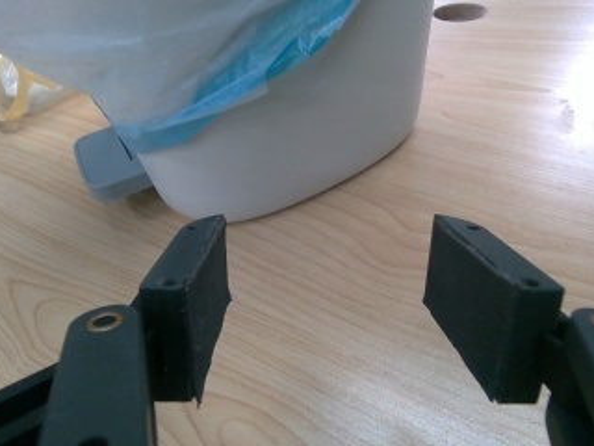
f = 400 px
The bin at (290, 131) appears at a camera distance of 0.188m.
Point (257, 344) appears at a camera distance of 0.168m.
Depth comparison of point (533, 246) and point (463, 326): the farther is point (533, 246).
Point (407, 367) sits 0.153m from the camera.
A straight line from the bin at (290, 131) to point (179, 365) would be 0.136m long.
The distance from point (407, 367) to point (257, 344) is 0.060m.
Of point (541, 370) and point (310, 90), the one in front from the camera's view is point (541, 370).
The distance from the camera to point (179, 365) comes out to 0.073m.
